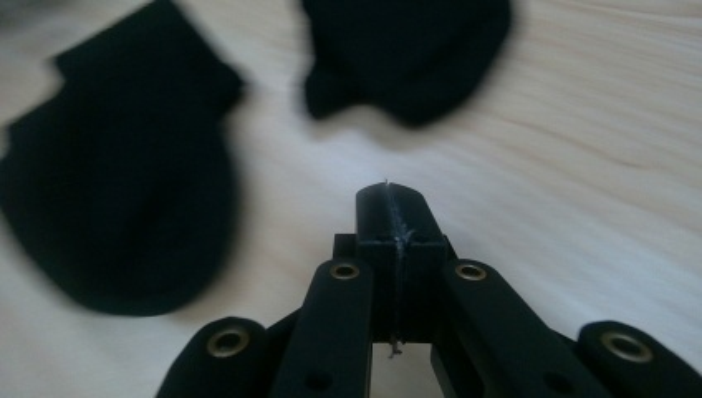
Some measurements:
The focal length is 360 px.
> Give me the range from the camera to the surface at (240,95). In cm, please. Leave out the unit.
17.0
> Depth of the surface at (484,183) from the viewer (cm)? Leave out the unit.
13.7
> distance camera the surface at (88,45)
In cm, please. Leave out the unit.
19.0
> Compute the depth of the surface at (466,151) in camera coordinates. In cm, please. Leave out the unit.
14.4
> Give the 3D distance separating the surface at (484,183) and the surface at (370,196). In cm, please. Leave out the unit.
6.2
> Find the depth of the surface at (370,196). In cm, please. Leave out the unit.
9.6
